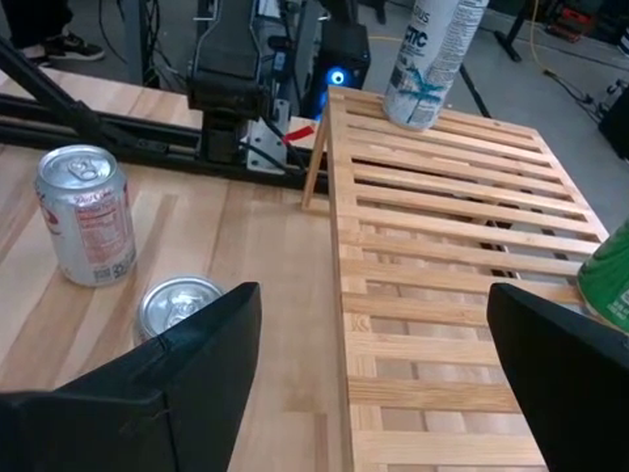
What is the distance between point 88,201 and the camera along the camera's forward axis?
342 millimetres

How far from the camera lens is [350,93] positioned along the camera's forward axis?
442 mm

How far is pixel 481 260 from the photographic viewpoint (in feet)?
0.99

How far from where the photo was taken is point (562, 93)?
11.908 feet

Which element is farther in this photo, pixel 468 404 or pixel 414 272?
pixel 414 272

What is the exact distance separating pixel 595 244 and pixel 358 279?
0.747 feet

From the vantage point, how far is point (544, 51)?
4.32 m

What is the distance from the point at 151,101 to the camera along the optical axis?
25.65 inches

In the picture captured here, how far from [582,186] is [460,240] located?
8.874ft

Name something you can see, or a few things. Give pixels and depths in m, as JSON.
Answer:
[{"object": "shelf", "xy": [455, 262], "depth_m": 0.297}]

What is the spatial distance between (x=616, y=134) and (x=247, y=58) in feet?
11.59

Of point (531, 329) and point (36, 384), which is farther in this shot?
point (36, 384)

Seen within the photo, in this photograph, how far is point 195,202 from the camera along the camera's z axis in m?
0.52

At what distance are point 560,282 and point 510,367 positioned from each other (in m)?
0.25

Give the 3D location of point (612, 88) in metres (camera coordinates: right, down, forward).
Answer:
(2.816, -1.393, 3.778)

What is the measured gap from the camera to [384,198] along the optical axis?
1.076 feet

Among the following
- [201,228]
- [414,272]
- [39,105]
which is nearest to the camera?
[414,272]

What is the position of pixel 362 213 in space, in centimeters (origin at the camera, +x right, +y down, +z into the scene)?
(3.6, -1.7, 31.1)
